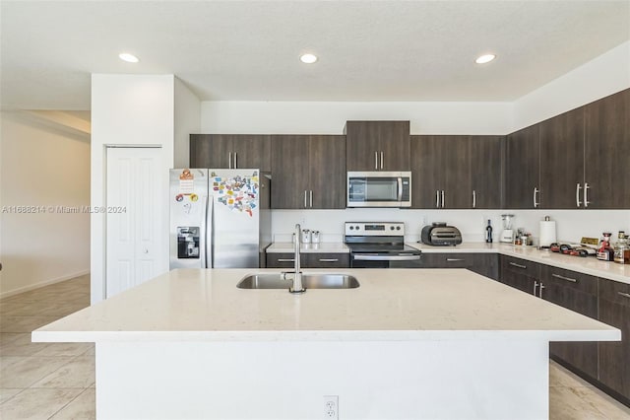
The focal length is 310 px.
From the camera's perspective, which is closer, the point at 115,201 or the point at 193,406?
the point at 193,406

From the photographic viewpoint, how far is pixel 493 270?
325 centimetres

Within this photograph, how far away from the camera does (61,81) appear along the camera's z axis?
128 inches

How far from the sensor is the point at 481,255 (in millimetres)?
3254

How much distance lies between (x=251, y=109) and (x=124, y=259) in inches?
88.3

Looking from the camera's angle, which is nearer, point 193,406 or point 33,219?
point 193,406

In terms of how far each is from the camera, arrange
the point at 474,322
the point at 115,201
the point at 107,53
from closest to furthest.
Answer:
the point at 474,322 < the point at 107,53 < the point at 115,201

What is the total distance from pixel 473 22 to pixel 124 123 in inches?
127

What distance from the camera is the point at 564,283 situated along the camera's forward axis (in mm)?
2402

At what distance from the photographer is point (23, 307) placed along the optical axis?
13.4 ft

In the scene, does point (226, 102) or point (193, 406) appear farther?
point (226, 102)

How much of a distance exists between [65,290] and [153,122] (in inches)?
143

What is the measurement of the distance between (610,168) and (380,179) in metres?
1.89

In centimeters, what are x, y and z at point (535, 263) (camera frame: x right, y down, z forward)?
(194, 47, 271)

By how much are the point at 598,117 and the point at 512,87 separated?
1.25 meters

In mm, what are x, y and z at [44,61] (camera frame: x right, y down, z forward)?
(-2473, -1356, 2822)

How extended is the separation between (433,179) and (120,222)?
11.3 feet

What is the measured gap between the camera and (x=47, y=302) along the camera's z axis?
4.30 metres

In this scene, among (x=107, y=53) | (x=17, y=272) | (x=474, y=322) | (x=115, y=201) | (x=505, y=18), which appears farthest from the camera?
(x=17, y=272)

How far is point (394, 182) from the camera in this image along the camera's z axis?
350cm

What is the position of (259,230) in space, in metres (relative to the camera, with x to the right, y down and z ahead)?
(-0.54, 0.20, 3.00)

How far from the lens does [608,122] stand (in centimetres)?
228

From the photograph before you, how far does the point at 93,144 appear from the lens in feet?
10.2
